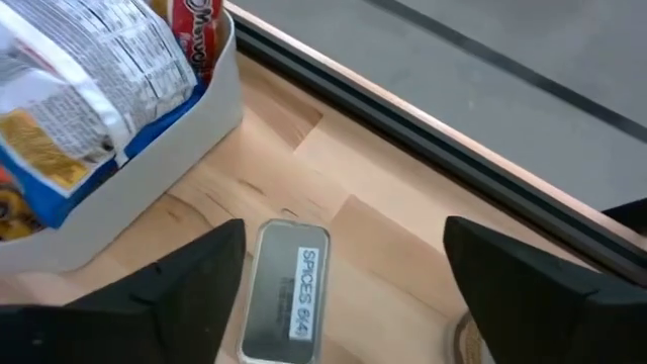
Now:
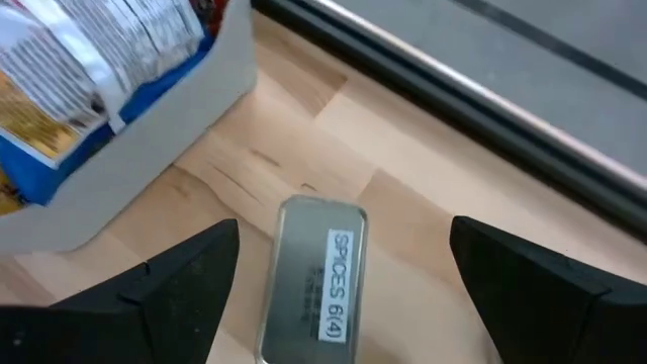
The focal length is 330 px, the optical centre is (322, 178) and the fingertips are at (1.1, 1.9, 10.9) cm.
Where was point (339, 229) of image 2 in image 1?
[307, 246]
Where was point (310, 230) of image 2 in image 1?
[283, 247]
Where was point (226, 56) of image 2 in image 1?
[217, 97]
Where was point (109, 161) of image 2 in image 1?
[113, 190]
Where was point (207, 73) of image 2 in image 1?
[201, 113]
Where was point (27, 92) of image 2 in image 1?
[52, 136]
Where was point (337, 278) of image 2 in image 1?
[305, 286]
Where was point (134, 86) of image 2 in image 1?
[138, 128]
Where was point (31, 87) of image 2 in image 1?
[55, 132]
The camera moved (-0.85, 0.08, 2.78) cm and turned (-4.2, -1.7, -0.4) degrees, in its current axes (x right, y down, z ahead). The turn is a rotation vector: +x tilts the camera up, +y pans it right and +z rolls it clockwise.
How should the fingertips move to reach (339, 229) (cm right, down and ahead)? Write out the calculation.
Same point in image 1: (307, 246)
Lens distortion: small
With the camera's turn undone = (307, 246) rotated by (4.2, 1.7, 0.4) degrees = (317, 221)
Parallax in x = 317 - 339 = -22 px
Pixels from centre = 317 - 322 = -5 px
Depth = (focal length * move right - pixels from centre * move ahead) / parallax = (330 * (-0.85) - (-5) * 2.78) / (-22) = (-280.5 - (-13.9)) / (-22) = -266.6 / (-22) = 12.1 cm
Right of the camera = (x - centre x) * depth / focal length = (339 - 322) * 12.1 / 330 = 0.6 cm
Down from the camera = (y - centre y) * depth / focal length = (229 - 178) * 12.1 / 330 = 1.9 cm
Offset = (right, down, depth) - fingertips = (0.6, 1.9, 12.1) - (1.1, 1.9, 10.9) = (-0.5, 0.0, 1.2) cm
Would closing now pinch that exact spot? maybe
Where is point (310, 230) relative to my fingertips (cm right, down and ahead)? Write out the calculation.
Same point in image 1: (283, 247)
Lens distortion: small
With the camera's turn undone = (283, 247) rotated by (4.2, 1.7, 0.4) degrees = (293, 222)
Parallax in x = 293 - 310 = -17 px
Pixels from centre = 293 - 322 = -29 px
Depth = (focal length * move right - pixels from centre * move ahead) / parallax = (330 * (-0.85) - (-29) * 2.78) / (-17) = (-280.5 - (-80.62)) / (-17) = -199.88 / (-17) = 11.8 cm
Right of the camera = (x - centre x) * depth / focal length = (310 - 322) * 11.8 / 330 = -0.4 cm
Down from the camera = (y - centre y) * depth / focal length = (230 - 178) * 11.8 / 330 = 1.9 cm
Offset = (right, down, depth) - fingertips = (-0.4, 1.9, 11.8) - (1.1, 1.9, 10.9) = (-1.5, 0.0, 0.9) cm
Would closing now pinch that exact spot? maybe
